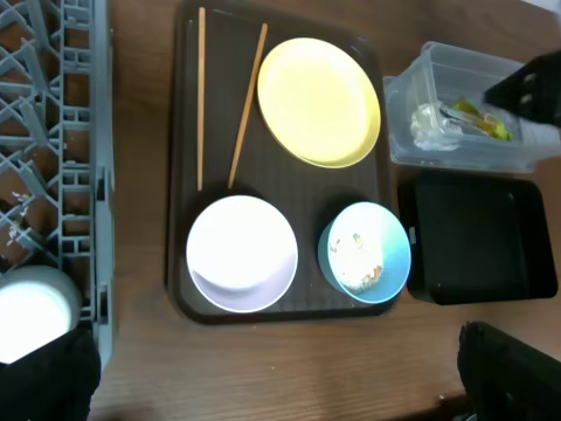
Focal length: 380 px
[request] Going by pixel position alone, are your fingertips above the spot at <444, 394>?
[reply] Yes.
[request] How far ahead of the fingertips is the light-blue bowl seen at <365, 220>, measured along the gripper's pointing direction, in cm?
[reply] Depth-wise, along the approach, the light-blue bowl seen at <365, 220> lies in front of the fingers by 36.4cm.
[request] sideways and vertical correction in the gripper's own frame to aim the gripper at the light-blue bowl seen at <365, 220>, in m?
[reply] The alignment correction needed for the light-blue bowl seen at <365, 220> in the gripper's own frame is 0.119m to the right and 0.154m down.
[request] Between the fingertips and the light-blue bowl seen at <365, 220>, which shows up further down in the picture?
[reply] The fingertips are further down in the picture.
